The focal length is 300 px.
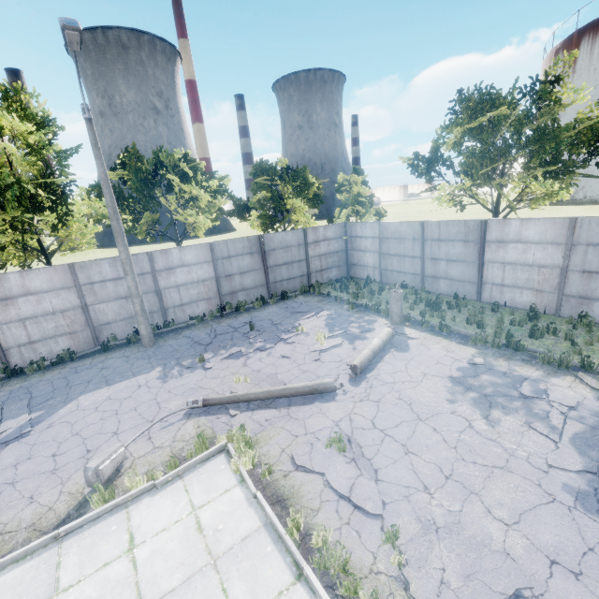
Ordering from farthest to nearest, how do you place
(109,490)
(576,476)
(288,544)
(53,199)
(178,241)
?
(178,241)
(53,199)
(109,490)
(576,476)
(288,544)

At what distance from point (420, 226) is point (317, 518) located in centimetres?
1395

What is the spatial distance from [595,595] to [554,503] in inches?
50.6

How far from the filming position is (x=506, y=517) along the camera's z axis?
4781 millimetres

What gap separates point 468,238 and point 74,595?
52.1ft

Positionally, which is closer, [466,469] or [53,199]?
[466,469]

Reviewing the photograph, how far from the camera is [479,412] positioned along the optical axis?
7.07 metres

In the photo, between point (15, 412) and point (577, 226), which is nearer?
point (15, 412)

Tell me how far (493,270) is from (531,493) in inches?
404

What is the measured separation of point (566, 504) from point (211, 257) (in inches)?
576

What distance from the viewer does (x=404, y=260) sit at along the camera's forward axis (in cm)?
1669

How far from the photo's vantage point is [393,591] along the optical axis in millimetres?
4012

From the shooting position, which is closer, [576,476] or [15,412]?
[576,476]

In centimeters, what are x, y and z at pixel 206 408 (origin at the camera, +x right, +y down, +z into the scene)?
(-256, 299, 822)

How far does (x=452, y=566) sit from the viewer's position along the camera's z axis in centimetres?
422

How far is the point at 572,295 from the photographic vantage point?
1110cm

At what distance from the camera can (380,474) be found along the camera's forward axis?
575 centimetres

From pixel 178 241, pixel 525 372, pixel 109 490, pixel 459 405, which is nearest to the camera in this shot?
pixel 109 490

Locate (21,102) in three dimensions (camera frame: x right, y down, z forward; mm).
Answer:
(-10699, -7596, 11547)

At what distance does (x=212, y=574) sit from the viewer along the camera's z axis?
441cm

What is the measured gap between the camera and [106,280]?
1277cm

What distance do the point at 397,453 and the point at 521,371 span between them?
16.4ft

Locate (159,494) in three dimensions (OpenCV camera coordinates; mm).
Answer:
(-2701, 3767, 5781)
